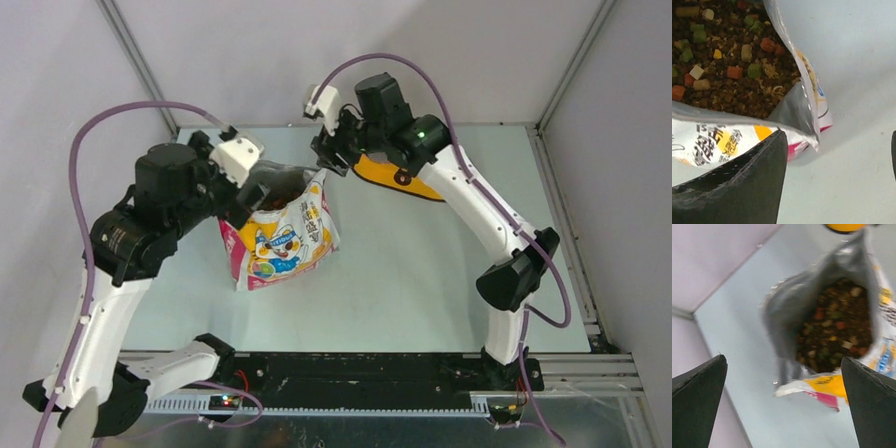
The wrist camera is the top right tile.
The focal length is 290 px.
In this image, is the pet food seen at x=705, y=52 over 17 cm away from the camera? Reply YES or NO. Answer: YES.
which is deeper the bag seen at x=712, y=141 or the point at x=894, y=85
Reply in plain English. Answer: The point at x=894, y=85 lies farther out.
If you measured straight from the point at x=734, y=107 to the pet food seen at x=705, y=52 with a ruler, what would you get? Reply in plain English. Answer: About 6.9 cm, straight-line.
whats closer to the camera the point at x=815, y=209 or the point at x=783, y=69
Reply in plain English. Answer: Closer: the point at x=783, y=69
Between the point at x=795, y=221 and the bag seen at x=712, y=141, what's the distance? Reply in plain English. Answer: Roughly 24.3 cm.
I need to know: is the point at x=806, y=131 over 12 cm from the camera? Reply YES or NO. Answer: YES.
